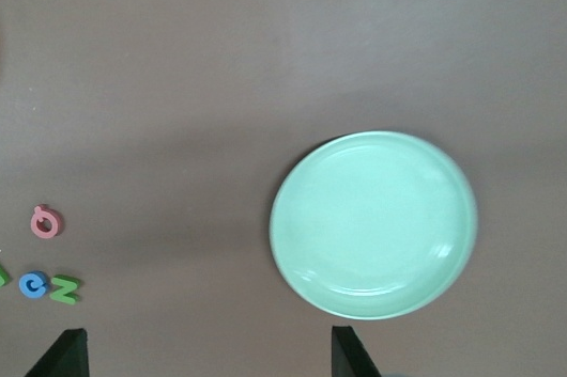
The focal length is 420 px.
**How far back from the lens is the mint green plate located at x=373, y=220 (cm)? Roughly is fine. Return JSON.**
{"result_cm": 43}

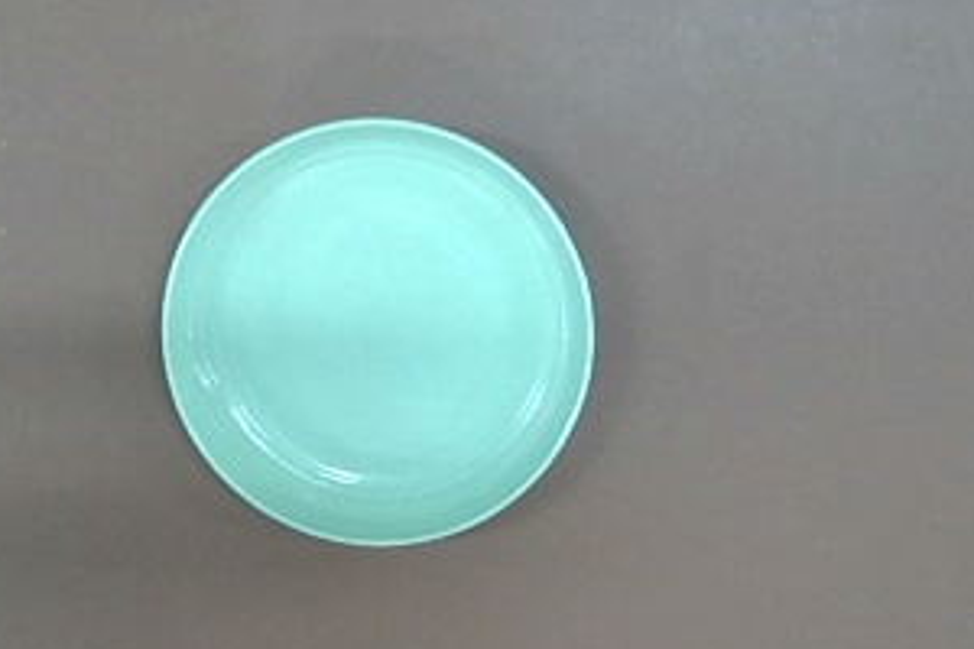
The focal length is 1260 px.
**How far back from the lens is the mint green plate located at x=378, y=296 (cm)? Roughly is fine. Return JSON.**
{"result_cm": 59}

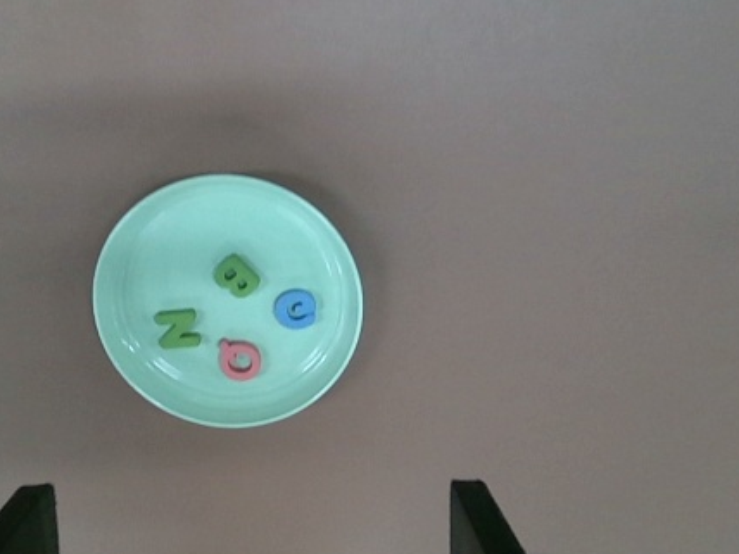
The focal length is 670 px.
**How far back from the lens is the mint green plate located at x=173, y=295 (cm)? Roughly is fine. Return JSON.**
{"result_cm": 51}

